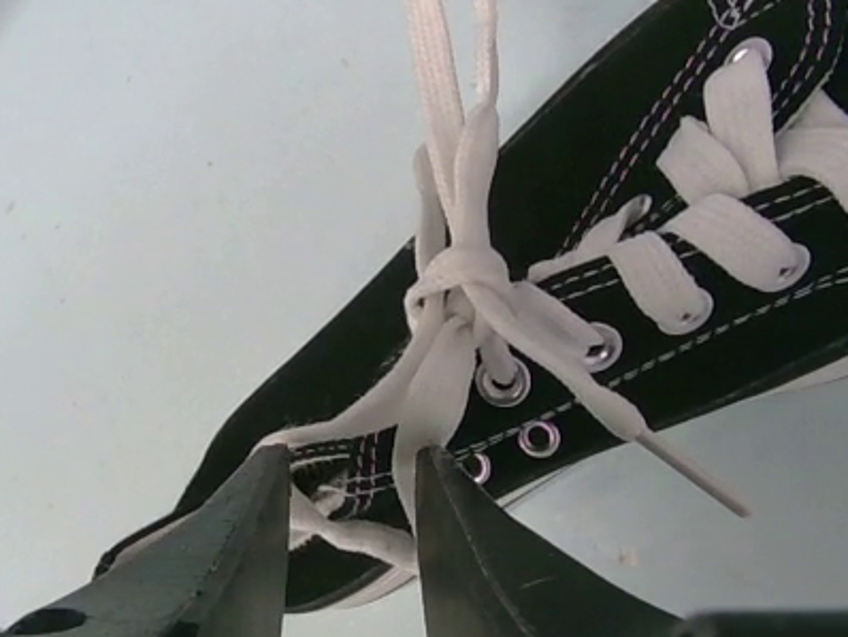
Query: Give the distance from the end effector fingertips to the black canvas shoe. (in cm) Leave out the unit.
Result: 8.3
